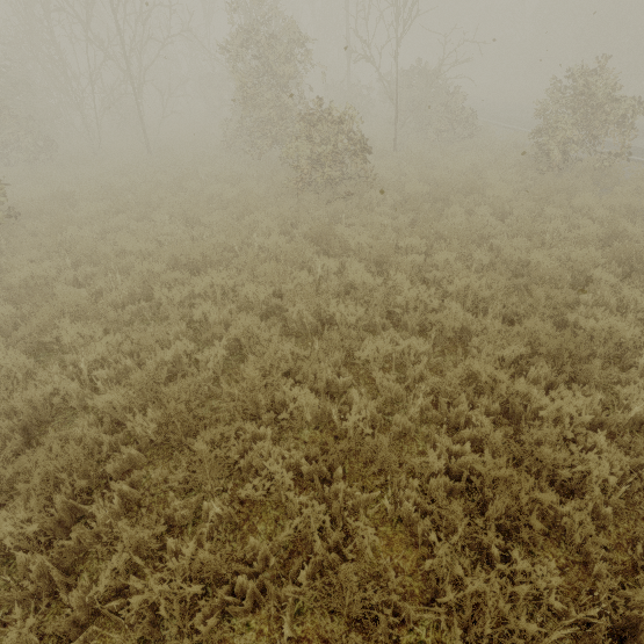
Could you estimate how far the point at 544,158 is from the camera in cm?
1314

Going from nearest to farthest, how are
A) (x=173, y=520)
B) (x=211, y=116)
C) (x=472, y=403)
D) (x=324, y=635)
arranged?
(x=324, y=635) < (x=173, y=520) < (x=472, y=403) < (x=211, y=116)

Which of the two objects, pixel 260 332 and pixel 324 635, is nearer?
pixel 324 635

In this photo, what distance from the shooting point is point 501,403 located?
4.58 metres

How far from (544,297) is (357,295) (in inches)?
115

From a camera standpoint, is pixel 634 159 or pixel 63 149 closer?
pixel 634 159

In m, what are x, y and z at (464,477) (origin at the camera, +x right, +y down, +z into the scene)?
(1.38, 1.49, 3.57)

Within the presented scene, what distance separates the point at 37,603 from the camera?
10.7ft

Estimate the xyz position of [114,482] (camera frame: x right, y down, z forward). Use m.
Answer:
(-2.02, 1.56, 3.77)

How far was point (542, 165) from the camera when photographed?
12.4m

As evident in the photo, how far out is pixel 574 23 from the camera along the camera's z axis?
3069 cm

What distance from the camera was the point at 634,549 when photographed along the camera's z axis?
10.8ft

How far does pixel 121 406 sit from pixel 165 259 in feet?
12.0

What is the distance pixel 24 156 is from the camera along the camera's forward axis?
14460 millimetres

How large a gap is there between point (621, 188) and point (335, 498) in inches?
458

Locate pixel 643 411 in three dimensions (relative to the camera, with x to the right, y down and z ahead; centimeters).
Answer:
(367, 102, 414)

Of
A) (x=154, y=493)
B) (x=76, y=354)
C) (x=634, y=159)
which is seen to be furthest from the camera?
(x=634, y=159)

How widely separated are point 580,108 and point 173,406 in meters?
14.1

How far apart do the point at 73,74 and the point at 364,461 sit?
58.4 ft

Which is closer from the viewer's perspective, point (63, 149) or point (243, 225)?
point (243, 225)

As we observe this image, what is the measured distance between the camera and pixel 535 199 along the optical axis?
9849 mm

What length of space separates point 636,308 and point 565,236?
270 centimetres
